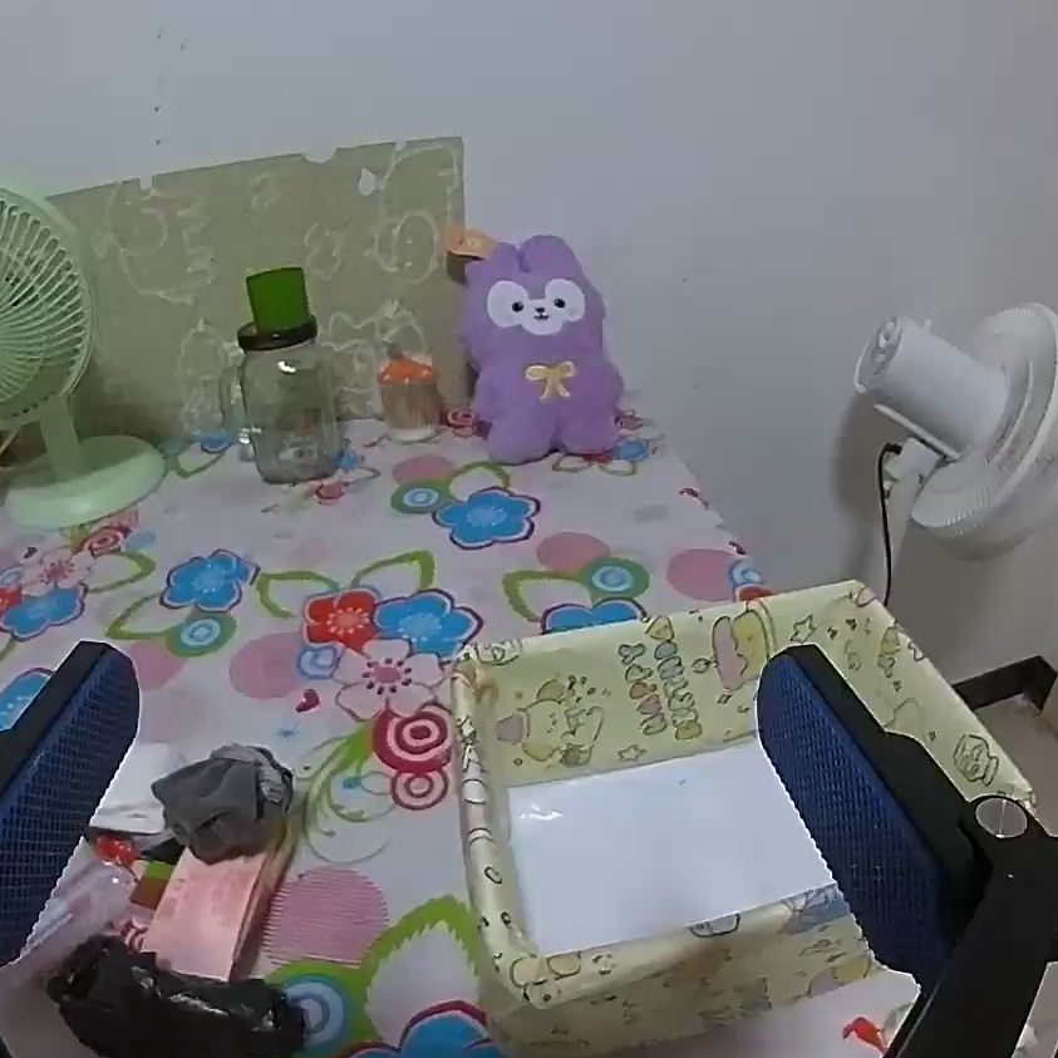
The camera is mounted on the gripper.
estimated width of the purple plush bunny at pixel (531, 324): 12.5 centimeters
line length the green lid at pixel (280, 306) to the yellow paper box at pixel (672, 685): 46.3 centimeters
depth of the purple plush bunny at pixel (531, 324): 69.7 centimeters
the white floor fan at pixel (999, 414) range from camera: 65.1 centimeters
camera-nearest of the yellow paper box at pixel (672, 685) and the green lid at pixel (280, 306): the yellow paper box
